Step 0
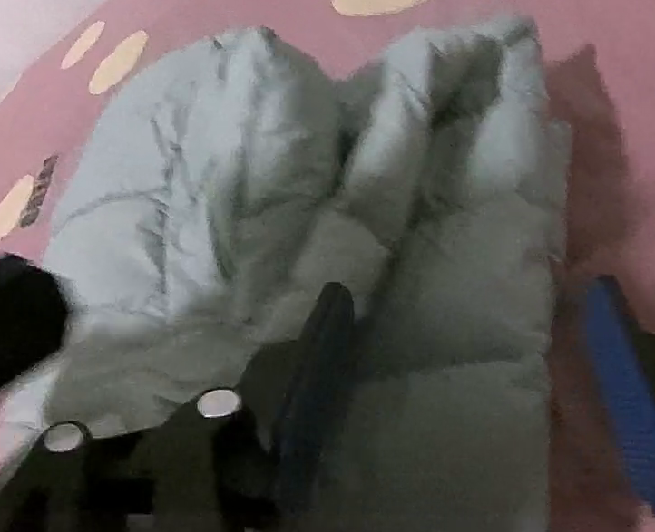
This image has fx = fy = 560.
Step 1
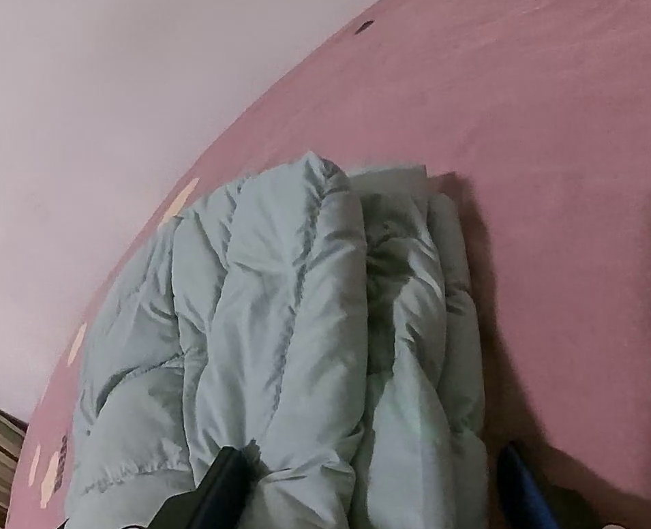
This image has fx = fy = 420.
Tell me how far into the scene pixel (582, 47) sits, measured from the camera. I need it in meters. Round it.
approx. 0.19 metres

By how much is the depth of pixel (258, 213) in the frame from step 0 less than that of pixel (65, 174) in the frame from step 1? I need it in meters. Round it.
0.54 metres

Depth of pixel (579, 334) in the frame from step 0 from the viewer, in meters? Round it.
approx. 0.19 metres

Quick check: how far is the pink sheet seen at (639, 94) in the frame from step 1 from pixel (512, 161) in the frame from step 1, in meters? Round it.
approx. 0.07 metres

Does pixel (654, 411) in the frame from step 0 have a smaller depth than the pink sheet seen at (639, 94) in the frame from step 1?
yes

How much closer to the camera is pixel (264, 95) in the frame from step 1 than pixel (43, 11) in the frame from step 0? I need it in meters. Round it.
0.22 metres

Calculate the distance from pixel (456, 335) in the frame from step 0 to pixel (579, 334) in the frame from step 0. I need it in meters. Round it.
approx. 0.07 metres

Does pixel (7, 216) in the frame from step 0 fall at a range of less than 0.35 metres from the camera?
no

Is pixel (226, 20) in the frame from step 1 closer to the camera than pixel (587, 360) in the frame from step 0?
no

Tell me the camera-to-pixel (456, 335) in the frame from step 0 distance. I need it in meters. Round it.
approx. 0.15 metres

